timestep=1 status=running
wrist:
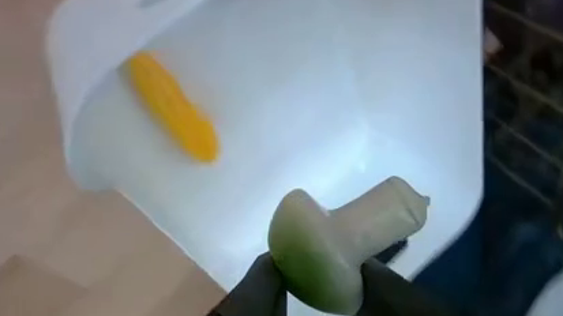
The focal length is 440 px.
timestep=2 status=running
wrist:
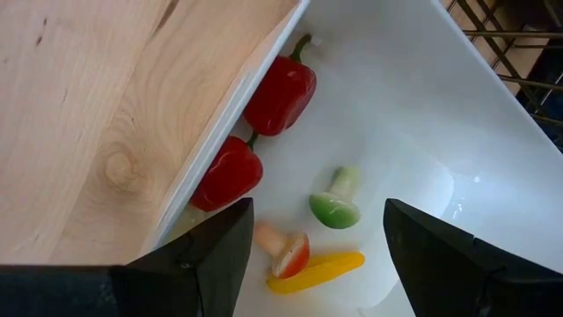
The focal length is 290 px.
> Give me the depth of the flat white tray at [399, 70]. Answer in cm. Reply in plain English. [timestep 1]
The flat white tray at [399, 70] sits 23.1 centimetres from the camera.
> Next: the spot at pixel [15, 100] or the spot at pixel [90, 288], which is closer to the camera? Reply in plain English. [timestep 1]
Comparing the spot at pixel [15, 100] with the spot at pixel [90, 288], the nearer to the camera is the spot at pixel [15, 100].
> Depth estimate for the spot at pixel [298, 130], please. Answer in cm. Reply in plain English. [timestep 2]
The spot at pixel [298, 130] is at a depth of 15.8 centimetres.
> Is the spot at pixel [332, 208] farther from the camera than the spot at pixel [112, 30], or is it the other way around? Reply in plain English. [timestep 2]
Of the pair the spot at pixel [332, 208] and the spot at pixel [112, 30], the one farther out is the spot at pixel [332, 208].
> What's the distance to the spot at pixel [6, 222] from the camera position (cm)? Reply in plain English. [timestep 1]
Measured from the camera, the spot at pixel [6, 222] is 18.2 centimetres away.
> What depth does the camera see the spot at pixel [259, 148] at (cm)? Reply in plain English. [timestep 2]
From the lens, the spot at pixel [259, 148] is about 15.3 centimetres away.
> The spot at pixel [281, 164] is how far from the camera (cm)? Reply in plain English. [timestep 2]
In camera coordinates, the spot at pixel [281, 164] has a depth of 16.0 centimetres.
